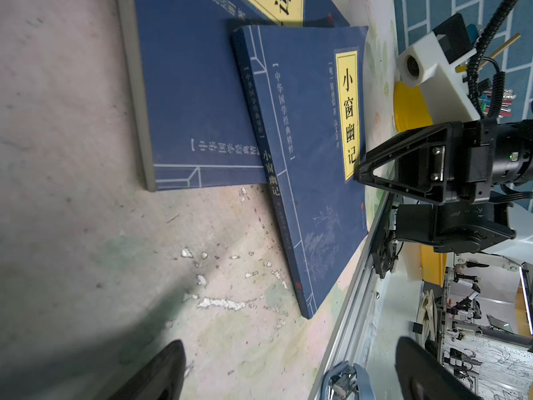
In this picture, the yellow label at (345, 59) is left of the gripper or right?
Right!

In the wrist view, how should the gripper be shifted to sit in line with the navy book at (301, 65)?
0.009 m right and 0.105 m up.

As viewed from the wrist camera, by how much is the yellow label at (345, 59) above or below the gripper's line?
Target offset 0.115 m up.

